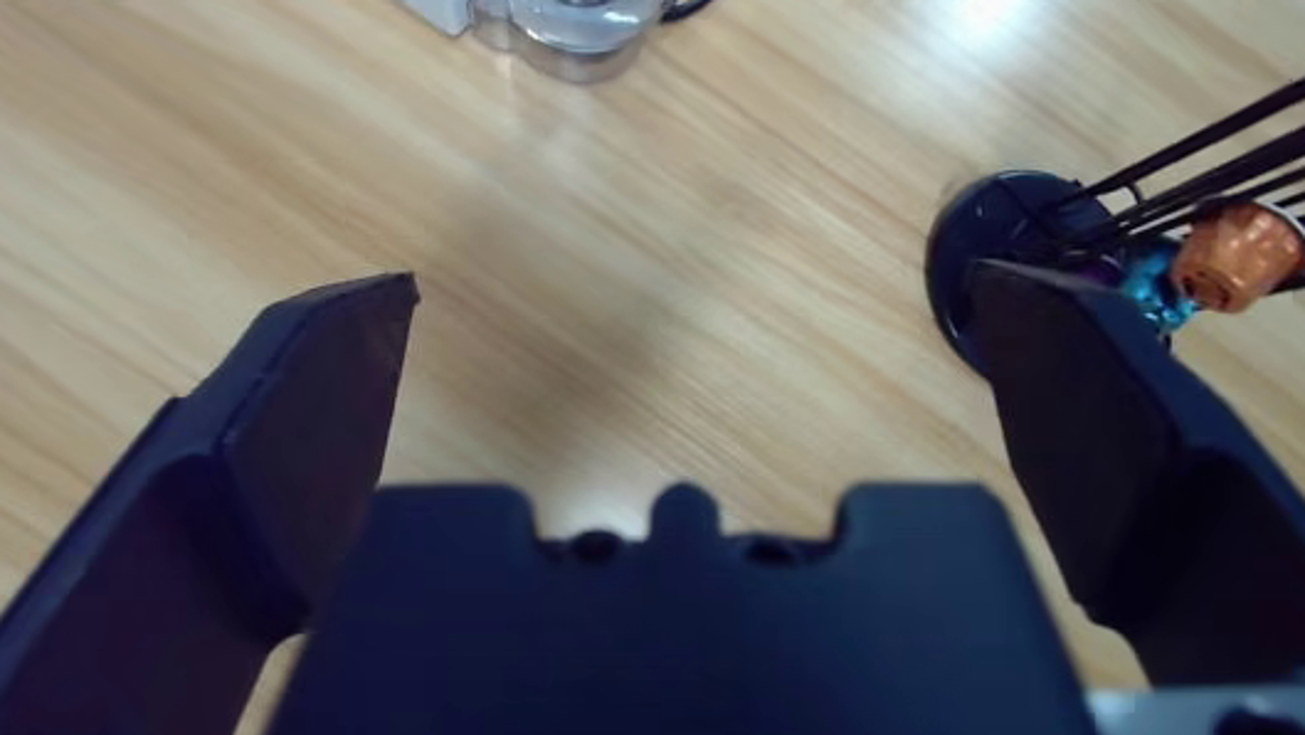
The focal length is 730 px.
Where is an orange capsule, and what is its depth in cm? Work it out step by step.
Position in the image: (1244, 247)
Edge pixels: (1209, 211), (1264, 295)
Size in pixels = sqrt((1264 - 1209)**2 + (295 - 211)**2) = 100 px
Actual size ~ 3.0 cm
Depth = focal length * actual size / size in pixels = 730 * 3.0 / 100 = 21.9 cm
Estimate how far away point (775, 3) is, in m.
0.358
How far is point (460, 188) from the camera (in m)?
0.311
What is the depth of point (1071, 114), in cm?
38.0
